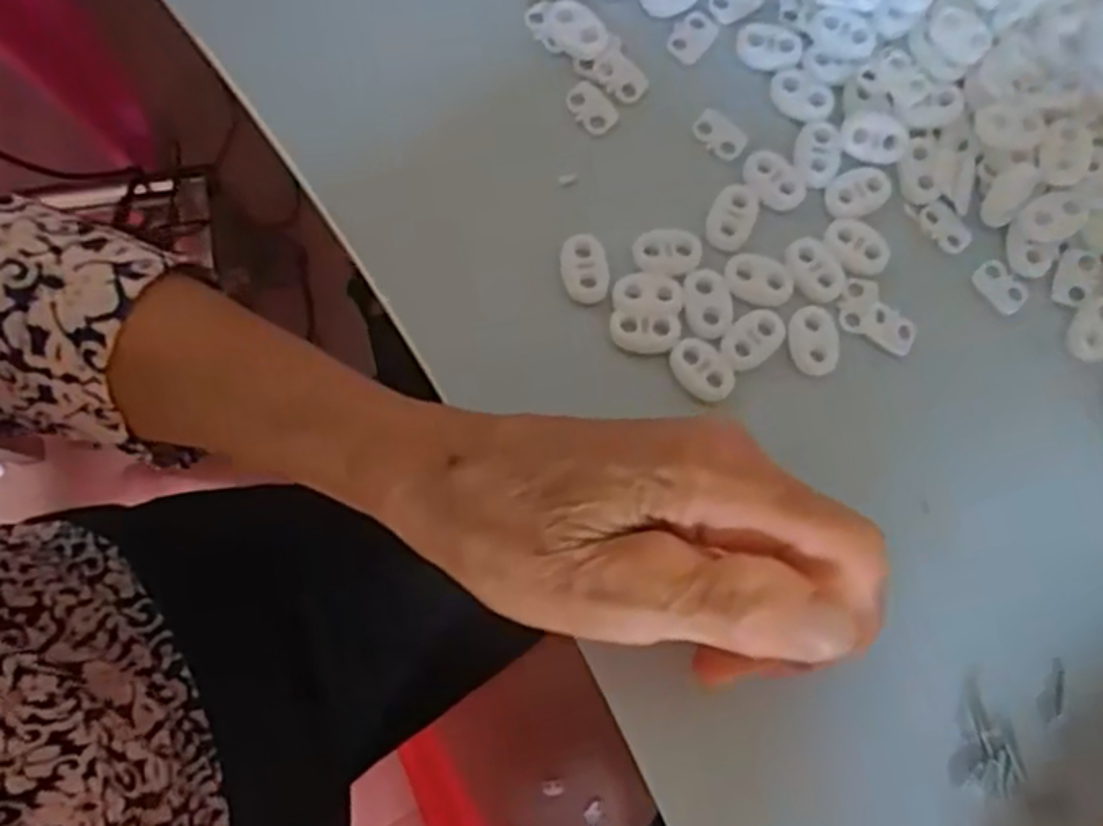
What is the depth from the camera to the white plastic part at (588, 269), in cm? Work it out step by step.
Edge pixels: (584, 233), (584, 305)
True size parallel to the image plane ≈ 2.3 cm
Apparent size = 305 − 233 = 72 px
Focal length ≈ 930 px
Depth = focal length × true size / apparent size = 930 × 2.3 / 72 = 29.7 cm
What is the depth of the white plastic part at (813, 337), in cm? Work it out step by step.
Edge pixels: (813, 305), (813, 376)
True size parallel to the image plane ≈ 2.2 cm
Apparent size = 376 − 305 = 71 px
Depth = focal length × true size / apparent size = 930 × 2.2 / 71 = 28.8 cm
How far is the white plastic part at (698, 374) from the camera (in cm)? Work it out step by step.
Edge pixels: (675, 345), (728, 396)
True size parallel to the image plane ≈ 2.3 cm
Apparent size = √((728 − 675)² + (396 − 345)²) = 74 px
Depth = focal length × true size / apparent size = 930 × 2.3 / 74 = 28.9 cm
